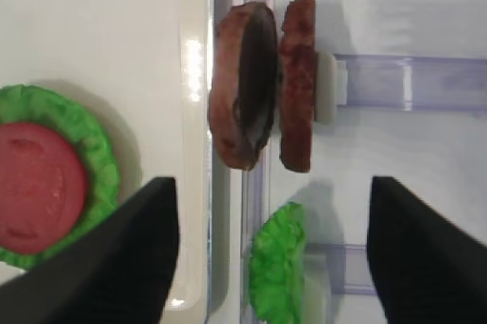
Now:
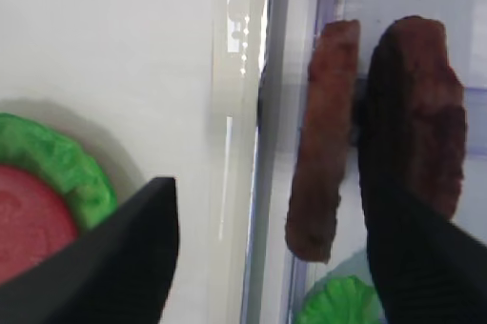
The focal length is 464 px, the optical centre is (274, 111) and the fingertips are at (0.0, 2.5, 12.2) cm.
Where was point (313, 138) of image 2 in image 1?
[217, 71]
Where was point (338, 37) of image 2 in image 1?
[237, 9]
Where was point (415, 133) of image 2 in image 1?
[282, 64]
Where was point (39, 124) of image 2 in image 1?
[56, 93]
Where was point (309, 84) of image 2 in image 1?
[216, 39]
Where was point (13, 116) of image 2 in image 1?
[38, 88]
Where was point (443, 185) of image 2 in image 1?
[300, 96]
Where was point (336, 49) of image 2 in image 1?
[234, 15]
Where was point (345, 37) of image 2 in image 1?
[243, 9]
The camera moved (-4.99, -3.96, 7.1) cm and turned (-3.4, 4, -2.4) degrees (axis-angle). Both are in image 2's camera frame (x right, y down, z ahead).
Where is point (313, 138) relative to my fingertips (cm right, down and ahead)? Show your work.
Same point in image 1: (217, 71)
Lens distortion: small
Without the rotation = (217, 71) rotated by (3.4, -4, 2.4) degrees = (186, 39)
Parallax in x = 186 - 313 = -127 px
Pixels from centre = 186 - 274 = -88 px
Depth = (focal length * move right - pixels from centre * move ahead) / parallax = (464 * (-4.99) - (-88) * 7.1) / (-127) = (-2315.36 - (-624.8)) / (-127) = -1690.56 / (-127) = 13.3 cm
Right of the camera = (x - centre x) * depth / focal length = (313 - 274) * 13.3 / 464 = 1.1 cm
Down from the camera = (y - centre y) * depth / focal length = (138 - 111) * 13.3 / 464 = 0.8 cm
Offset = (right, down, depth) - fingertips = (1.1, 0.8, 13.3) - (0.0, 2.5, 12.2) = (1.1, -1.7, 1.1) cm
Would the fingertips close on that exact spot? no
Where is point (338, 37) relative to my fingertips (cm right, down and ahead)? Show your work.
Same point in image 1: (237, 9)
Lens distortion: small
Without the rotation = (237, 9) rotated by (3.4, -4, 2.4) degrees = (208, -23)
Parallax in x = 208 - 338 = -130 px
Pixels from centre = 208 - 274 = -66 px
Depth = (focal length * move right - pixels from centre * move ahead) / parallax = (464 * (-4.99) - (-66) * 7.1) / (-130) = (-2315.36 - (-468.6)) / (-130) = -1846.76 / (-130) = 14.2 cm
Right of the camera = (x - centre x) * depth / focal length = (338 - 274) * 14.2 / 464 = 2.0 cm
Down from the camera = (y - centre y) * depth / focal length = (37 - 111) * 14.2 / 464 = -2.3 cm
Offset = (right, down, depth) - fingertips = (2.0, -2.3, 14.2) - (0.0, 2.5, 12.2) = (2.0, -4.8, 2.0) cm
Would the fingertips close on that exact spot? no
